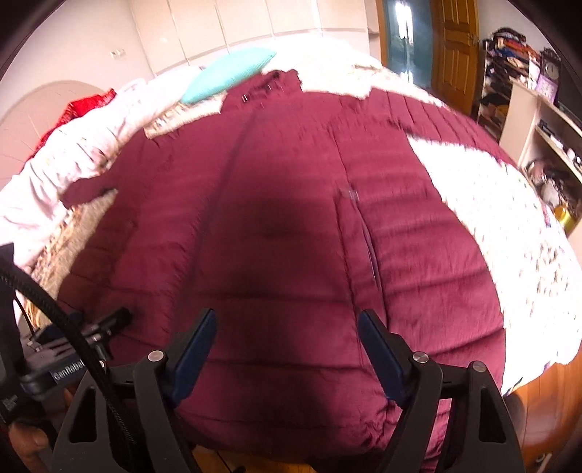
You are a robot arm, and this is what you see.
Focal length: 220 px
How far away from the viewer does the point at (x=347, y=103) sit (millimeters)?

~361 mm

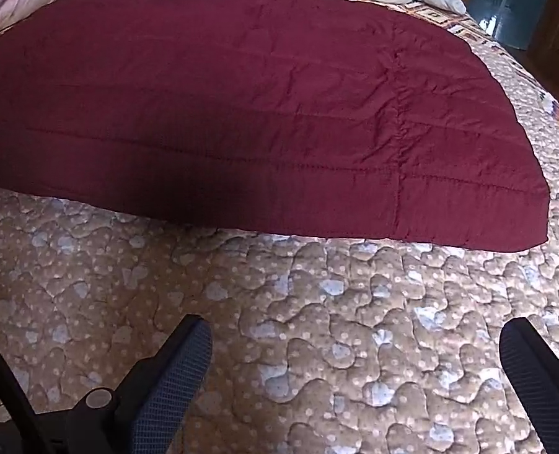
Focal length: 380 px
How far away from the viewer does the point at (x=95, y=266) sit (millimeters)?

~230 mm

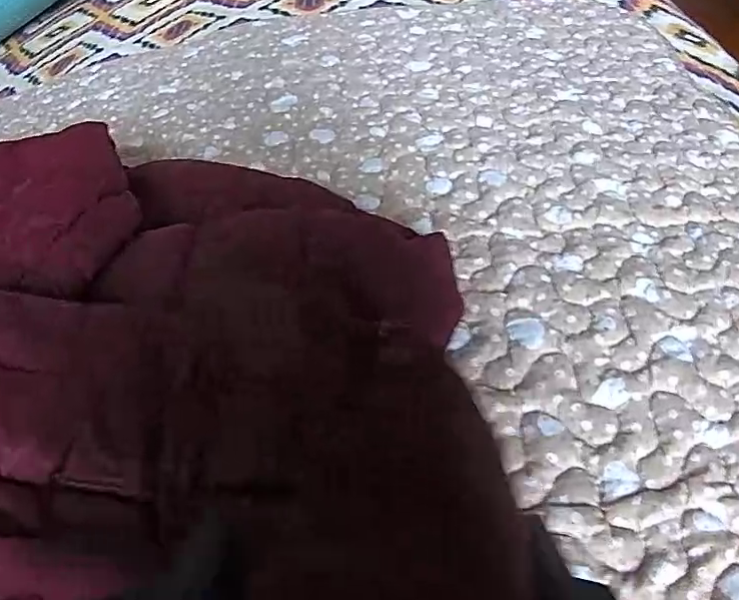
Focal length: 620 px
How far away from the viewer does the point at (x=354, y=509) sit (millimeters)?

~124 mm

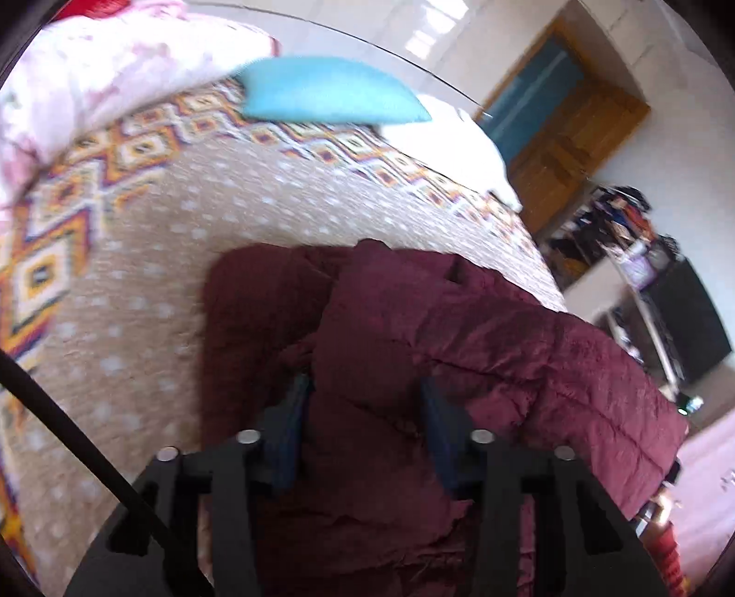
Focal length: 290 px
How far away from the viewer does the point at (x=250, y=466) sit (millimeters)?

~63 mm

